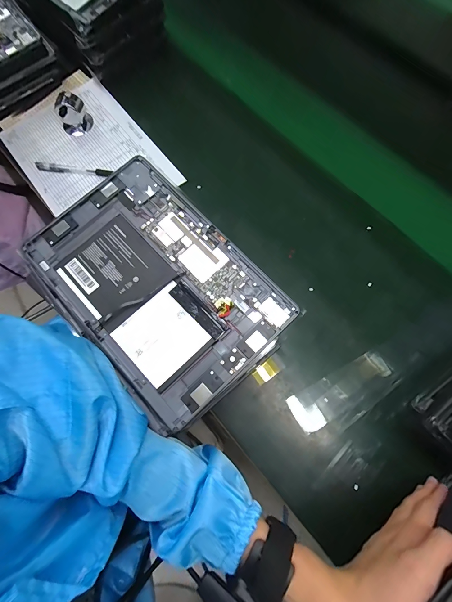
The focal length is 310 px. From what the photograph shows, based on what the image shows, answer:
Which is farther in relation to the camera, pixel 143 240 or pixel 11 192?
pixel 11 192

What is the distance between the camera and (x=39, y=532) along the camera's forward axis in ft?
0.726

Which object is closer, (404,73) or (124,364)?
(124,364)

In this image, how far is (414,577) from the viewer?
221mm

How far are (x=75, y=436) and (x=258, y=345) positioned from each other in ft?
0.559

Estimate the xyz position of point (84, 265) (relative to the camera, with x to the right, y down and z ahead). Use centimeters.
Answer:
(-15.1, -3.8, 32.6)

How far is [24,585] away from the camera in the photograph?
6.75 inches

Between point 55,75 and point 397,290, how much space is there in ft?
2.292

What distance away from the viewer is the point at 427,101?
24.72 inches

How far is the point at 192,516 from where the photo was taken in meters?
0.248

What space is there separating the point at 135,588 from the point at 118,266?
12.30 inches

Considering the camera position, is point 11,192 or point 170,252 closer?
point 170,252

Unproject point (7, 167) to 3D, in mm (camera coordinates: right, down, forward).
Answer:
(-506, -309, 710)

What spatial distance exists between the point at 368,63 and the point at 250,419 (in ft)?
2.323

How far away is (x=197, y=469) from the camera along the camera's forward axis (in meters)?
0.272

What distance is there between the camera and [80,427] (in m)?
0.237

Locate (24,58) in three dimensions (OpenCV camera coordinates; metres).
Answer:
(-0.345, -0.415, 0.524)

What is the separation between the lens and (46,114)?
0.549m

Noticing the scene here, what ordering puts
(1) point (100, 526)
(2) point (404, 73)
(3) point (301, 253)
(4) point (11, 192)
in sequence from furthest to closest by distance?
(4) point (11, 192) → (2) point (404, 73) → (3) point (301, 253) → (1) point (100, 526)

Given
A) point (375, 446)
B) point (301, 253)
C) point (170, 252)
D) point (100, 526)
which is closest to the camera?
point (100, 526)

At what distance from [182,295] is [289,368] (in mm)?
197

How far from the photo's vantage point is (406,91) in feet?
2.050

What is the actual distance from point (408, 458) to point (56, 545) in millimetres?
377
